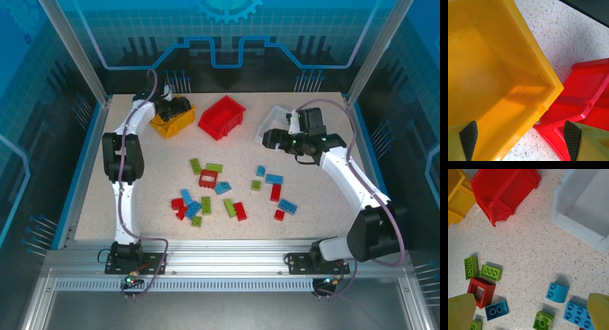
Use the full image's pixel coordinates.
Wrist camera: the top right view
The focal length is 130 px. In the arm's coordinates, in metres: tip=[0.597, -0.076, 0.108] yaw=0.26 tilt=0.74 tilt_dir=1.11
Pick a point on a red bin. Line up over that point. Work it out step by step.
Red bin: at (594, 89)
Where the gripper would land: (485, 109)
Gap right in the image: about 0.118 m
Gap up in the image: about 0.028 m
Image right, in the arm's axes = (cos(yaw), sin(yaw)) = (cos(0.26), sin(0.26)) = (0.966, 0.257)
Image up, in the arm's axes = (-sin(yaw), cos(yaw)) = (-0.257, 0.966)
Move = gap right * image right + gap up * image up = 0.118 * (0.966, 0.257) + 0.028 * (-0.257, 0.966) = (0.107, 0.057) m
Goal = tip + move = (0.597, -0.076) + (0.107, 0.057) = (0.704, -0.019) m
Distance to move = sqrt(0.107^2 + 0.057^2) = 0.121 m
Lined up before moving (within 0.02 m)? 0.121 >= 0.02, so no
